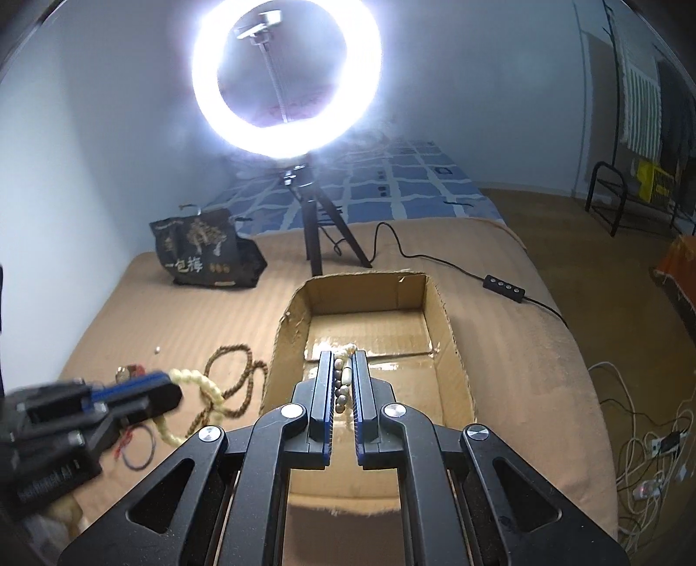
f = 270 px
Seen from the camera, the point at 141,129 lies at a depth of 55.7 cm.
Along the camera's viewing axis, the point at 509,352 is 27.8 cm out.
The distance separating the point at 141,129 and the point at 464,153 is roughly 161.8 cm.
